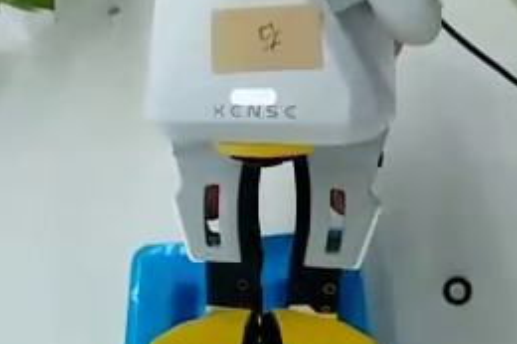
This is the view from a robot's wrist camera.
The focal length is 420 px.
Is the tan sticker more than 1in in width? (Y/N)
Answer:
N.
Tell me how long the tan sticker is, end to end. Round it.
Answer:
Approximately 1in.
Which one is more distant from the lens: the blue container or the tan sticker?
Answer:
The blue container.
